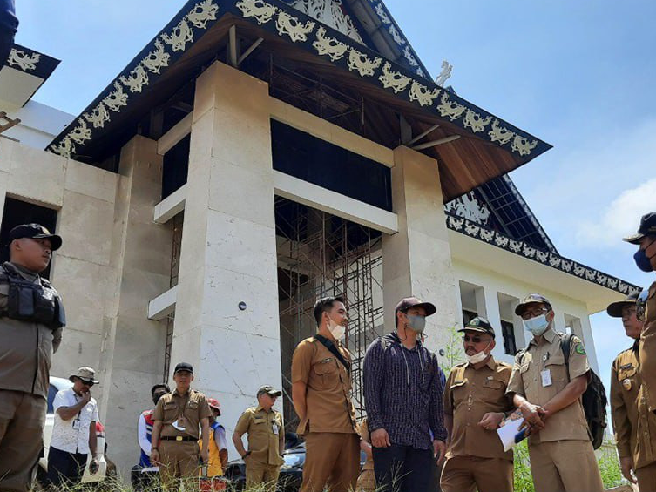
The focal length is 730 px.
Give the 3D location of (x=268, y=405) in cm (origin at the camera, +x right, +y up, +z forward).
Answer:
(-65, -176, 813)

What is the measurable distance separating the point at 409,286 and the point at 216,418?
5.54 meters

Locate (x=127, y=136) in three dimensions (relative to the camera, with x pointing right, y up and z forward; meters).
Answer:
(-3.92, 2.15, 14.54)

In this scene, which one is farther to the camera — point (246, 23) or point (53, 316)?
point (246, 23)

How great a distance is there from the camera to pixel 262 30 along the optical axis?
1142 centimetres

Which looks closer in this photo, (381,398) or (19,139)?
(381,398)

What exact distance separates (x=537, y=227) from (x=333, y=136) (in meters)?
8.57

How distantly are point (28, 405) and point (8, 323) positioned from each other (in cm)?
43

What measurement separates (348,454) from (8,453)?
2057mm

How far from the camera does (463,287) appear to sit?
18492 mm

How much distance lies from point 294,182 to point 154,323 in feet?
11.5

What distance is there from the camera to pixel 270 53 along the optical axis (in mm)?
12798

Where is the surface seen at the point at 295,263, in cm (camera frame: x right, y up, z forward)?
(-72, -39, 1659)

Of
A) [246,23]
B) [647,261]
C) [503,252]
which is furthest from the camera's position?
[503,252]

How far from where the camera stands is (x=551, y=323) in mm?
5058

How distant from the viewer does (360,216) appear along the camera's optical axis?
541 inches

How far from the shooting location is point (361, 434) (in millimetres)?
6531

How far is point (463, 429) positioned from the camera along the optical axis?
15.9ft

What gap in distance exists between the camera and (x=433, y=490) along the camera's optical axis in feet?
15.6

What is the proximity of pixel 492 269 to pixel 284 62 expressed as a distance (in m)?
8.38

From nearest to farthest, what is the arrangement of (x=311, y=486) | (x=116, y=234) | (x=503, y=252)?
(x=311, y=486) < (x=116, y=234) < (x=503, y=252)

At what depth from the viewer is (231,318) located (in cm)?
1067
